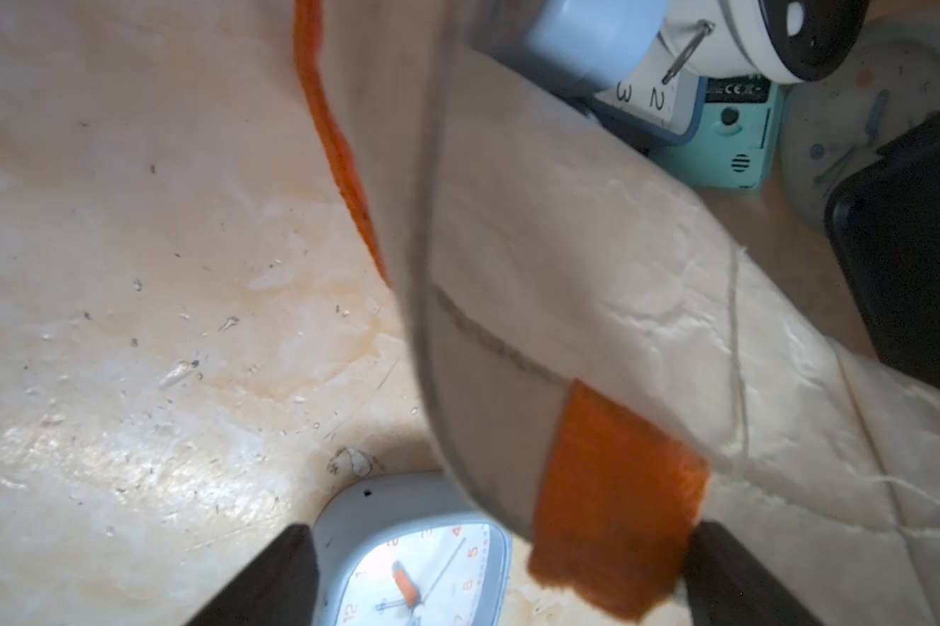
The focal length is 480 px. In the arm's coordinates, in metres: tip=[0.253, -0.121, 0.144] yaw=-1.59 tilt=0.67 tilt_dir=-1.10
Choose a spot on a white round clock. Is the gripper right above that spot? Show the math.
White round clock: at (414, 555)
Going straight down, the gripper lands at: (319, 362)
Error right in the picture: about 0.029 m
Error up in the picture: about -0.081 m
Picture right, in the arm's axes = (cos(yaw), sin(yaw)) = (cos(-1.59), sin(-1.59)) = (-0.019, -1.000)
Picture up, in the arm's axes = (-sin(yaw), cos(yaw)) = (1.000, -0.019)
Move = error right * picture right + error up * picture up = 0.029 * (-0.019, -1.000) + (-0.081) * (1.000, -0.019) = (-0.082, -0.027) m
New position = tip + move = (0.253, -0.121) + (-0.082, -0.027) = (0.171, -0.148) m
Length of the move = sqrt((-0.082)^2 + (-0.027)^2) = 0.086 m
Lined up (within 0.02 m)? 0.086 >= 0.02, so no
